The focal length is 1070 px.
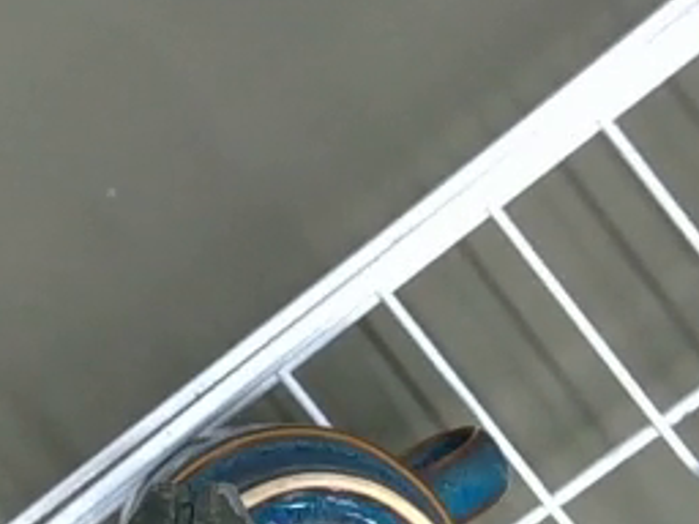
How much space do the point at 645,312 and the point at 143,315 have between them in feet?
0.397

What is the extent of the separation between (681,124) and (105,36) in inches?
5.40

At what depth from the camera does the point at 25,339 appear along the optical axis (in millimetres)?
262

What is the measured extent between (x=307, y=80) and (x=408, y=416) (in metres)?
0.085

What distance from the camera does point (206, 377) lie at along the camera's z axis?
262 mm

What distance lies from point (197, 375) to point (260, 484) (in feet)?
0.340

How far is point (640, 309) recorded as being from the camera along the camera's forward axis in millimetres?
267

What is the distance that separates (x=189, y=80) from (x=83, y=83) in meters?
0.026

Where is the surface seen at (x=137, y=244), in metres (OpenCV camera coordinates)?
(-0.053, -0.004, 0.262)

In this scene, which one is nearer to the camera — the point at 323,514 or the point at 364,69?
the point at 323,514

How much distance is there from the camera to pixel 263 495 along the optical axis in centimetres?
16.2

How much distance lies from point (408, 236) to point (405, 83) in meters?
0.036

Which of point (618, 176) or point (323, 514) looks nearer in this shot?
point (323, 514)

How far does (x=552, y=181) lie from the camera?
0.265 metres

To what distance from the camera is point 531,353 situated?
10.50 inches

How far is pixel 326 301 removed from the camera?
260 mm

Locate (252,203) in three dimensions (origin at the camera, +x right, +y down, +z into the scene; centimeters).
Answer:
(-2.4, -1.4, 26.3)

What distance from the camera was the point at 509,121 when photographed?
26.3 cm

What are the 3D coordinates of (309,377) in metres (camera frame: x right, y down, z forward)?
(-0.010, 0.029, 0.265)

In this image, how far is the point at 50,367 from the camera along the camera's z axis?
10.35 inches
